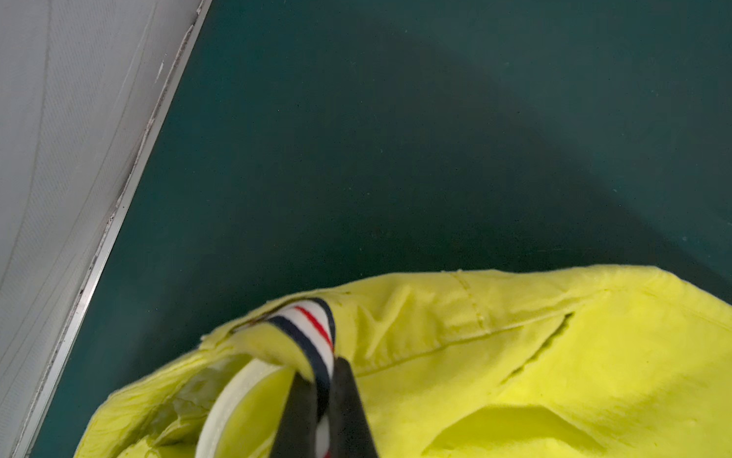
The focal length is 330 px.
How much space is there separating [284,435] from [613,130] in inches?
11.82

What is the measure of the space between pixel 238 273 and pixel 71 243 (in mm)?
151

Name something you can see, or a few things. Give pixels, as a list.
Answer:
- striped waistband (312, 332)

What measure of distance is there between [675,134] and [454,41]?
0.17 meters

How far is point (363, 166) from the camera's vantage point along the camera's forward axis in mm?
259

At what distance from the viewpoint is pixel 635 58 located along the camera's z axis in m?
0.26

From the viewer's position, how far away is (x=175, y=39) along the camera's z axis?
0.25m

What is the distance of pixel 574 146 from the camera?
267 millimetres

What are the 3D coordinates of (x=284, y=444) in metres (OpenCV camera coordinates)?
(-0.017, 0.040, 0.068)

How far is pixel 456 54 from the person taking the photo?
25.5 centimetres

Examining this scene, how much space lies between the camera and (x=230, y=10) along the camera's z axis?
0.24 meters

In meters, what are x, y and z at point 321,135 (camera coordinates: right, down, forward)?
(-0.037, -0.070, 0.255)

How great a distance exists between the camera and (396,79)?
0.25 m

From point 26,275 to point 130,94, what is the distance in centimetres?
15.4

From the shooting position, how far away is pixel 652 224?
0.28 meters

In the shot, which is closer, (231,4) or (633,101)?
(231,4)
